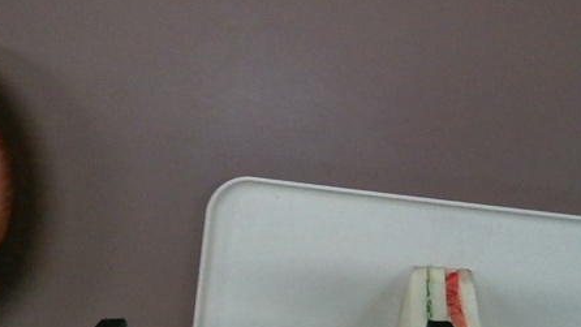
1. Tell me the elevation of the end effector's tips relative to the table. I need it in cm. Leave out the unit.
25.4
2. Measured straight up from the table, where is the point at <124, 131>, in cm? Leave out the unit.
0.0
